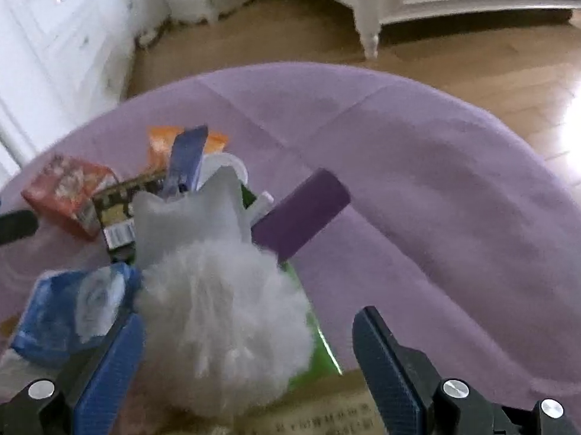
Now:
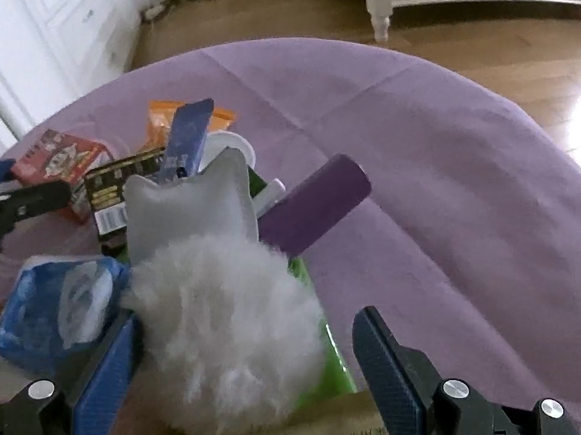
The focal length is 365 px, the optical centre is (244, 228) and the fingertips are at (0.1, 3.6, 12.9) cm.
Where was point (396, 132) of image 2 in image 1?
[376, 146]
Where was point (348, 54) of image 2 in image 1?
[333, 76]
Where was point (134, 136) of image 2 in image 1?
[136, 159]
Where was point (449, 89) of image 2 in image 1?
[425, 103]
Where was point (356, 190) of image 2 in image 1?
[337, 199]
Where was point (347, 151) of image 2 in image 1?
[329, 165]
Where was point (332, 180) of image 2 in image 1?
[315, 192]
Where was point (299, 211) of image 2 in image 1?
[287, 220]
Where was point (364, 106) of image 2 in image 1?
[347, 123]
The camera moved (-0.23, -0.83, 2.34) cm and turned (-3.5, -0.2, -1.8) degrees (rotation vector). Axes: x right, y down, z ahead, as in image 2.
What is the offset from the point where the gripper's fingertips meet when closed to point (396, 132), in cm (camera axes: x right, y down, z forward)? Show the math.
Match in image 1: (376, 146)
Lens distortion: too large to triangulate
Depth by eye ≈ 22.8 cm
Right of the camera ≈ 10.3 cm
Down from the camera ≈ -6.6 cm
Offset = (right, down, depth) - fingertips = (10.3, -6.6, 22.8) - (0.1, 3.6, 12.9) = (10.2, -10.2, 9.9) cm
Is that point where the fingertips would close? no
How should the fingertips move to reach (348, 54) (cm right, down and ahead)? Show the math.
Match in image 1: (333, 76)
Lens distortion: too large to triangulate
Depth by eye ≈ 28.7 cm
Right of the camera ≈ 9.2 cm
Down from the camera ≈ -15.4 cm
Offset = (right, down, depth) - fingertips = (9.2, -15.4, 28.7) - (0.1, 3.6, 12.9) = (9.1, -19.0, 15.8) cm
Is that point where the fingertips would close? no
